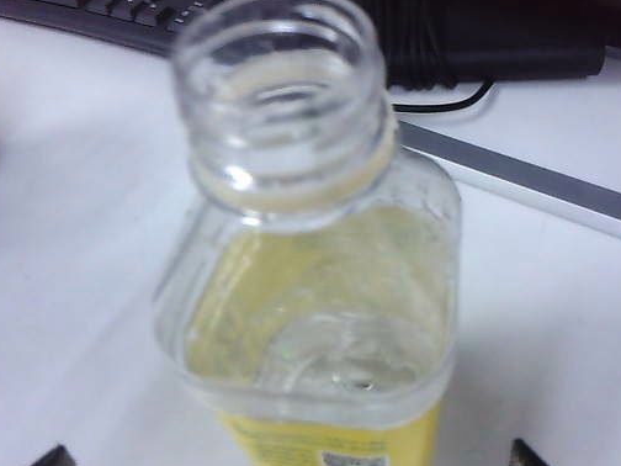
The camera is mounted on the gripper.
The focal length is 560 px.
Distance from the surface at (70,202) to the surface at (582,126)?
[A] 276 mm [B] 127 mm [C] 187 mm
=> A
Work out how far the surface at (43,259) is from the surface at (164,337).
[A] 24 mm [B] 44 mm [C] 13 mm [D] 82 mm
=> D
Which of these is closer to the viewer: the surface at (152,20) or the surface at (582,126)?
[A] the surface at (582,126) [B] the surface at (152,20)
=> A
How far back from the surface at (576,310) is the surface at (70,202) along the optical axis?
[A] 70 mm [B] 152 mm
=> A
